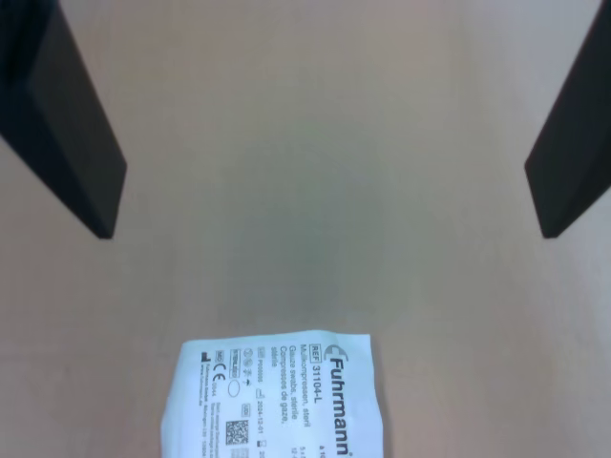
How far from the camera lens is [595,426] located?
0.832 ft

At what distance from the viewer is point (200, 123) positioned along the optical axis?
0.321 metres

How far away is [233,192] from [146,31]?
0.126m

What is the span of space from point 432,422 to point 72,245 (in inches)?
7.13

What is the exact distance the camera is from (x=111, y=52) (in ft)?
1.122

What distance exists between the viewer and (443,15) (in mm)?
380

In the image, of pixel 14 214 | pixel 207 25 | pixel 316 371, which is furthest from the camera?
pixel 207 25

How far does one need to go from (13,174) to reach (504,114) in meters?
0.265

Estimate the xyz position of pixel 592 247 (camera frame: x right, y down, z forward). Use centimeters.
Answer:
(14.3, 1.0, 29.9)

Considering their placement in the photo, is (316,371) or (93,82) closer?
(316,371)

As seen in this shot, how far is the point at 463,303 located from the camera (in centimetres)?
27.8

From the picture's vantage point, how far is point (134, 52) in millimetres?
344

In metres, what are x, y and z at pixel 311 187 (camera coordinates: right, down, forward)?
(0.002, -0.021, 0.305)

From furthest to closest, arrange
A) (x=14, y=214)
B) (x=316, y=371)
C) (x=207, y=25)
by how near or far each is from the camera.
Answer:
(x=207, y=25) → (x=14, y=214) → (x=316, y=371)

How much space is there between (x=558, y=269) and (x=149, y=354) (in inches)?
7.77

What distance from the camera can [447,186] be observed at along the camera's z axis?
31.2 cm

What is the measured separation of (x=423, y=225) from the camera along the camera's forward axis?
29.8cm

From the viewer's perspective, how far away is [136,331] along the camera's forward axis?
0.259 metres

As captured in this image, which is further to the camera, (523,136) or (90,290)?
(523,136)

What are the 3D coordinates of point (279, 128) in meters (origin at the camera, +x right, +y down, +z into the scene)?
(-0.016, -0.055, 0.324)

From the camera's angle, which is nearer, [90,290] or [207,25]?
[90,290]

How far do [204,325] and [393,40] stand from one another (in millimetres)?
214

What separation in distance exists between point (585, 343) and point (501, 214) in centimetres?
7.4
